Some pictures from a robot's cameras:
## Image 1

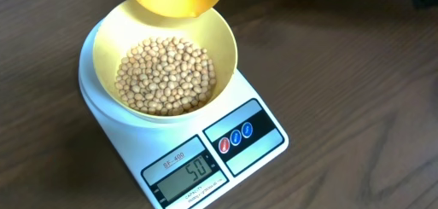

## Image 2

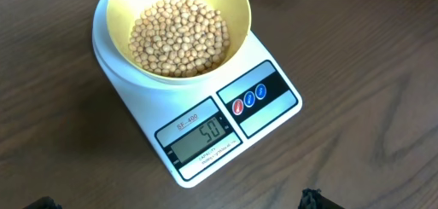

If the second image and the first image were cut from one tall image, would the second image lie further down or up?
down
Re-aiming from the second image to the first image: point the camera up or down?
up
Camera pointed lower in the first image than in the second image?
no
